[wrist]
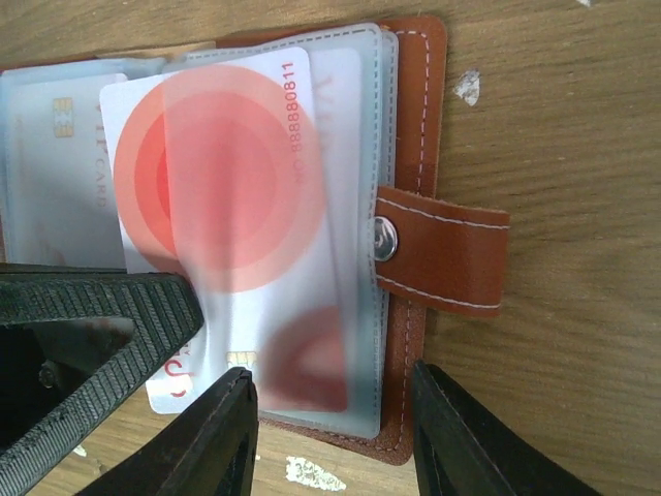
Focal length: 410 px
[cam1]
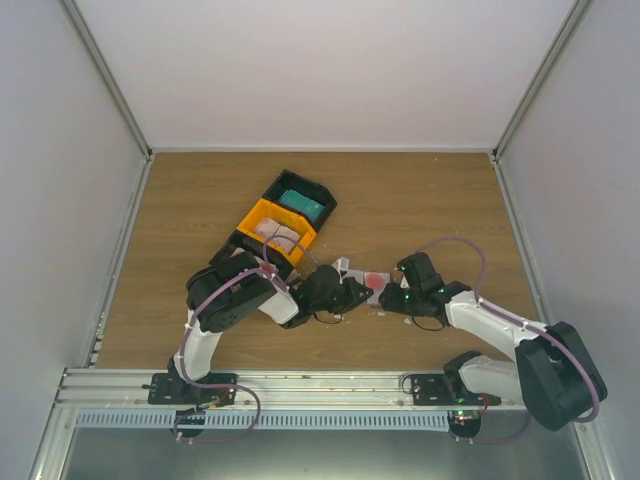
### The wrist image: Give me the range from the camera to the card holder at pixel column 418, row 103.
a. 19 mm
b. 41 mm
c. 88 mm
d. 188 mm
c

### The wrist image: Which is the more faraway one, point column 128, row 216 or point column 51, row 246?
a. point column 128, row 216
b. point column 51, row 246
b

